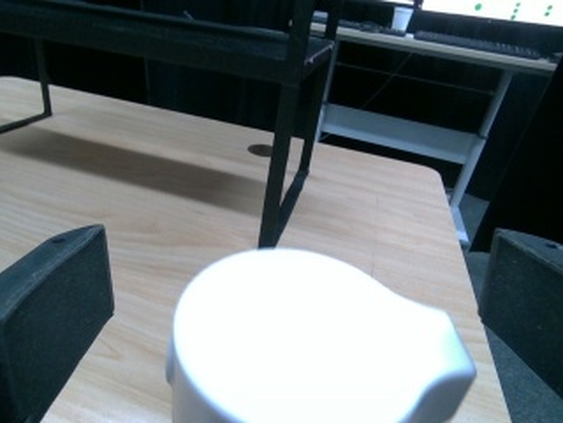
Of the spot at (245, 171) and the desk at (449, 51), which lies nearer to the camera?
The spot at (245, 171)

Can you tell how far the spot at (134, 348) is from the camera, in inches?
7.7 inches

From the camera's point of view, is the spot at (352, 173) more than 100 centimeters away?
No

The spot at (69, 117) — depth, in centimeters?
47.7 centimeters

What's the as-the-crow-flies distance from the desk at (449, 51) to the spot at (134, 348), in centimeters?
123.2 centimeters

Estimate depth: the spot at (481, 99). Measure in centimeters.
151.2 centimeters

